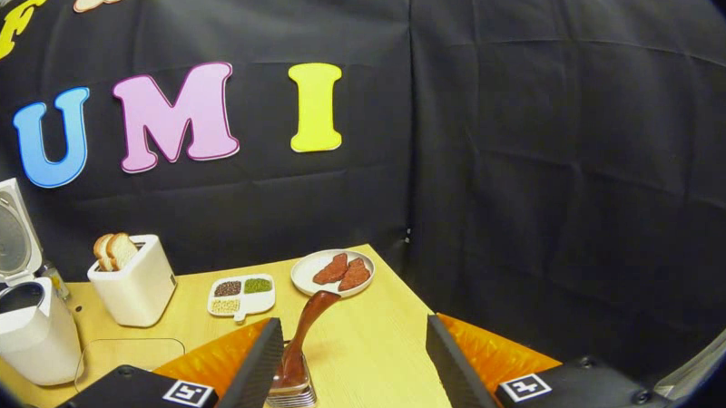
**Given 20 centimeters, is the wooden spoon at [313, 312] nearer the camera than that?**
no

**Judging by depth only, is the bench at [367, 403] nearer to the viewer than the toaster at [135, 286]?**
yes

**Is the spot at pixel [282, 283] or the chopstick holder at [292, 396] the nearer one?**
It's the chopstick holder at [292, 396].

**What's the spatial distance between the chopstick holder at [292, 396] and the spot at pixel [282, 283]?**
Around 39.5 centimeters, point to point.

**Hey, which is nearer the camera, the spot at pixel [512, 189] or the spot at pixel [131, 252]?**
The spot at pixel [131, 252].

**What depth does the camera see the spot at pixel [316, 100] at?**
It's 83.5 centimeters away.

